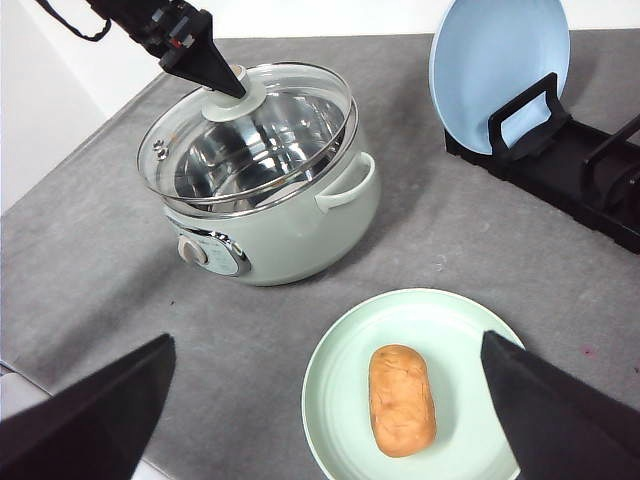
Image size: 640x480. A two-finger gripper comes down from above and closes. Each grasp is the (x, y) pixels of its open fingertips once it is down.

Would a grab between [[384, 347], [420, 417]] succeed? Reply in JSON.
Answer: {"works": false, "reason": "finger_hits_object"}

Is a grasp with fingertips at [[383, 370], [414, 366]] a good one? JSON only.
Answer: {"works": false, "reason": "too_narrow"}

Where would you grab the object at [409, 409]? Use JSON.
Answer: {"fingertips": [[360, 407], [446, 397]]}

